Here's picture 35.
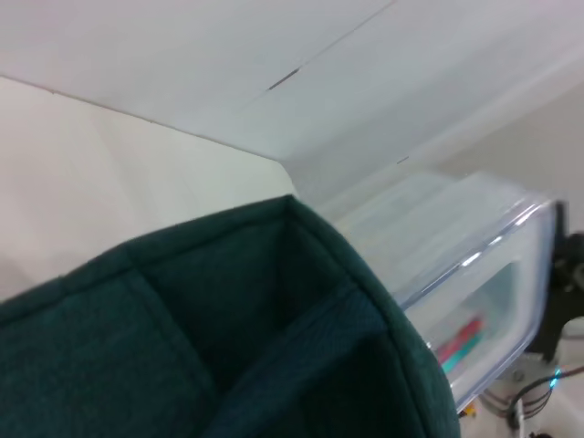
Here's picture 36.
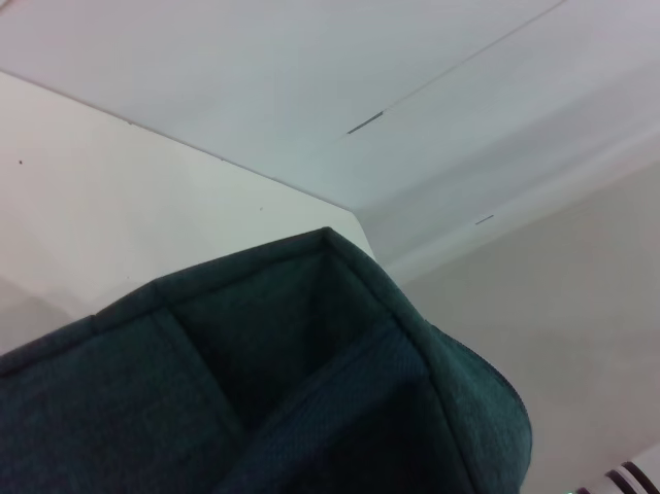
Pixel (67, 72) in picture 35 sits 17.5 in from the camera.
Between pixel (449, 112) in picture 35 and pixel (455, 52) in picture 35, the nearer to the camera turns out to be pixel (455, 52) in picture 35.
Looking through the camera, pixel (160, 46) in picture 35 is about 18.2 in away.
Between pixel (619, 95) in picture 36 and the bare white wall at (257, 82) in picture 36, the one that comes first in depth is the bare white wall at (257, 82) in picture 36.
